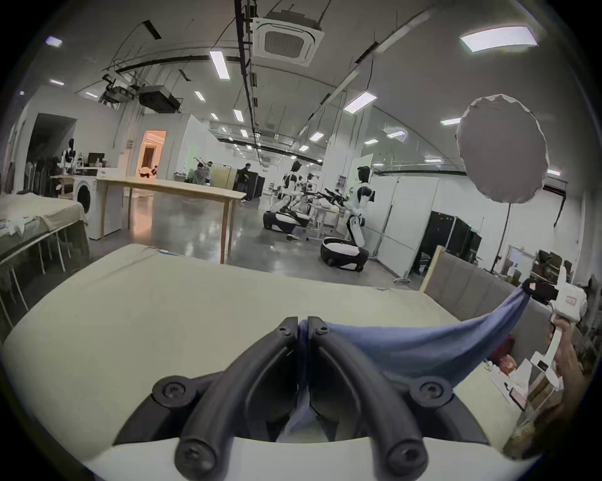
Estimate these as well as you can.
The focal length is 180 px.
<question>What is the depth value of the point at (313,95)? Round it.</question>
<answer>Close to 5.36m.</answer>
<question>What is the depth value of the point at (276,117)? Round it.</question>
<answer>Close to 7.21m.</answer>
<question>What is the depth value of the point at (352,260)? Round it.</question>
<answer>Close to 2.46m.</answer>
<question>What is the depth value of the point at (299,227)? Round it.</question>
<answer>Close to 4.76m.</answer>
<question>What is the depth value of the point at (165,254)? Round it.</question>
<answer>Close to 0.74m.</answer>
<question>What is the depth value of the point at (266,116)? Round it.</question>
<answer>Close to 7.14m.</answer>
